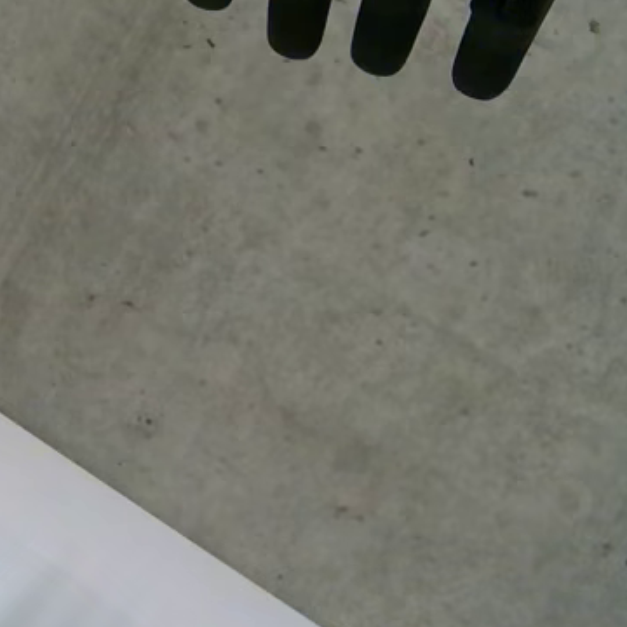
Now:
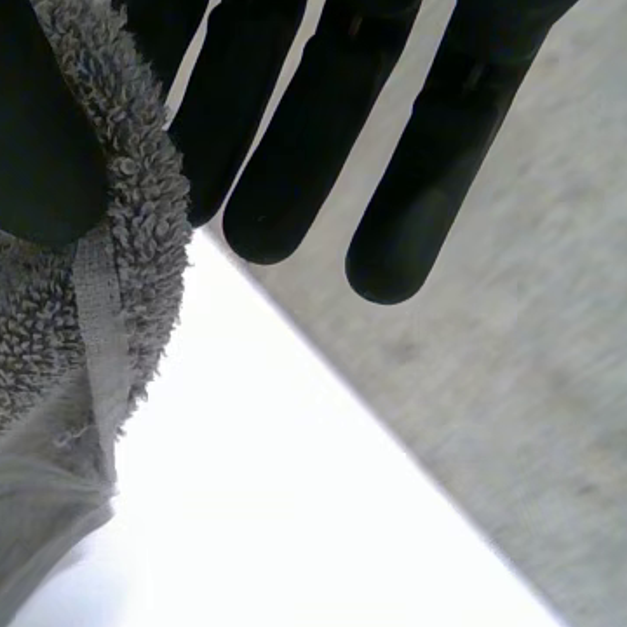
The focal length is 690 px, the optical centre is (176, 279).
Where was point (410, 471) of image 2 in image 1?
[180, 549]
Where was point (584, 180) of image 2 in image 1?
[258, 225]
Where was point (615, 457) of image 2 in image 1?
[354, 472]
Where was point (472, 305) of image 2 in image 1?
[195, 364]
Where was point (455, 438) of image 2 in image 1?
[215, 500]
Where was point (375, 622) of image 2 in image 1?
out of view
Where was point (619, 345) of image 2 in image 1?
[327, 368]
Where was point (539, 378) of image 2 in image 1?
[271, 418]
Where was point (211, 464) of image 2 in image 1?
out of view
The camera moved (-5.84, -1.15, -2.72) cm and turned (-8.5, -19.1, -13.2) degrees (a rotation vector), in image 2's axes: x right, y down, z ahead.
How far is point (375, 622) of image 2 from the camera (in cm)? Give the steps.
In image 1: out of view, so can't triangulate
Estimated depth ≈ 45.9 cm
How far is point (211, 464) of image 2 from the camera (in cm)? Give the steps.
In image 1: out of view, so can't triangulate
Estimated depth ≈ 47.6 cm
